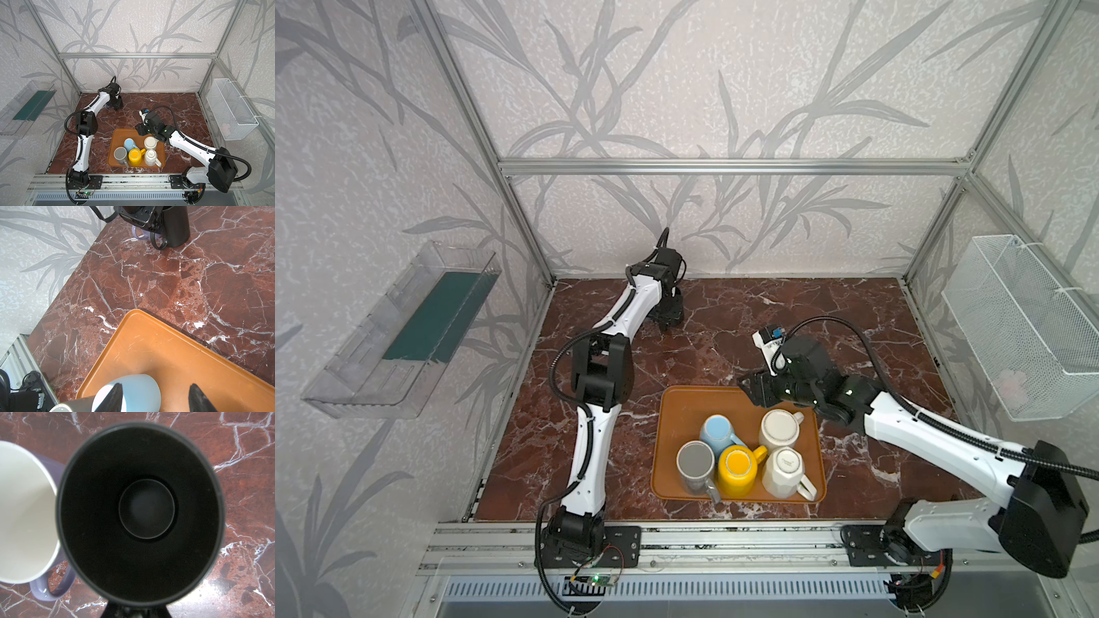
how far sideways is the tray seen at (193, 359) from the tool tip
Roughly is fine.
=> 8 cm to the right.
How far does the hand have to reach forward to get level with the tray seen at (193, 359)? Roughly is fine.
=> Around 13 cm to go.
